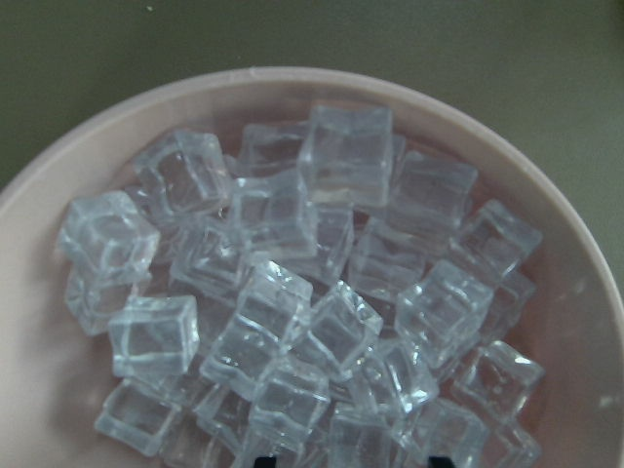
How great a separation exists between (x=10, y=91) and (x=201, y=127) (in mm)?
124

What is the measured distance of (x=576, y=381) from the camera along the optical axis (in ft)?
0.488

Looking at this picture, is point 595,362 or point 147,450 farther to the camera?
point 147,450

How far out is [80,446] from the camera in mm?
176

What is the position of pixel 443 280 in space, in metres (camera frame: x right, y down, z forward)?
(0.041, 0.015, 0.143)

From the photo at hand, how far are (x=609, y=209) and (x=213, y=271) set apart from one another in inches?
7.70

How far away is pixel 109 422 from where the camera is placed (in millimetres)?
164

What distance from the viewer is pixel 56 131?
0.207 metres

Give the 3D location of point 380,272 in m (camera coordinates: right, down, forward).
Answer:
(0.023, 0.014, 0.153)

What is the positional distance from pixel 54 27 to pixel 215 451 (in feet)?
0.651

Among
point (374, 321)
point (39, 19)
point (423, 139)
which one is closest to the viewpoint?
point (423, 139)

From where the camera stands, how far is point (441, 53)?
0.210 m

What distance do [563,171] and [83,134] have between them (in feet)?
0.684

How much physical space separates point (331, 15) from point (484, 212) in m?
0.121

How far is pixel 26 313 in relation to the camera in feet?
0.495

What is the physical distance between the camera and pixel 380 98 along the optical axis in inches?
4.69

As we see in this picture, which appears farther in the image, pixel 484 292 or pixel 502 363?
pixel 502 363

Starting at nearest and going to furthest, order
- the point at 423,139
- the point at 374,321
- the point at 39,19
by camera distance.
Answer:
the point at 423,139
the point at 374,321
the point at 39,19

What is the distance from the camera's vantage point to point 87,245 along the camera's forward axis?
5.62 inches

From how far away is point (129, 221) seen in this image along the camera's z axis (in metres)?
0.146

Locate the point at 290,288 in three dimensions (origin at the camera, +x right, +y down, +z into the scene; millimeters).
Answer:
(-8, 19, 155)

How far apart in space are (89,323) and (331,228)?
9.1 centimetres
